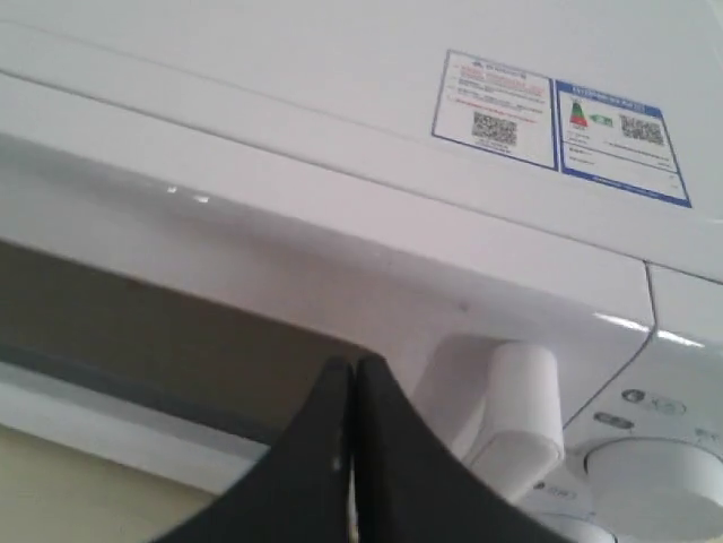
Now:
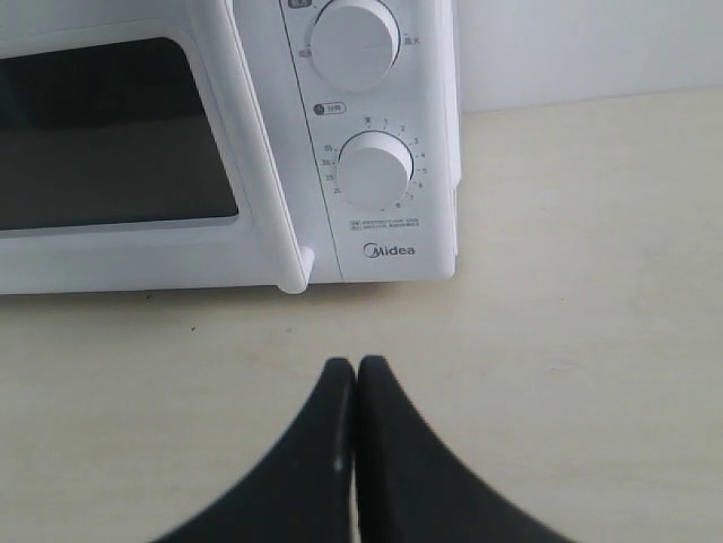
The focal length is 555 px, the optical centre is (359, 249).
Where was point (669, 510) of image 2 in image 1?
out of view
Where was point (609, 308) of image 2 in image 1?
out of view
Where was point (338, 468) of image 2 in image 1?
on the gripper
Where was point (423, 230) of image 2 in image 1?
out of view
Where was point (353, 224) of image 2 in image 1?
out of view
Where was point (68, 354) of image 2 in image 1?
out of view
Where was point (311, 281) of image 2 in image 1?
out of view
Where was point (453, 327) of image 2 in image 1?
out of view
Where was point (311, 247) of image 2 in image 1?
out of view
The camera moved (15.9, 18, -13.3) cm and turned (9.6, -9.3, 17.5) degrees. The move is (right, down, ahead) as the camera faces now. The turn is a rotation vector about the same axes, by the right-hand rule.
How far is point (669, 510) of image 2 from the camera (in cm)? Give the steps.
In image 1: out of view, so can't triangulate
Depth by eye: about 24.8 cm
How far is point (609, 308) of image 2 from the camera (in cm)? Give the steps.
In image 1: out of view, so can't triangulate
Depth by eye: about 35.4 cm
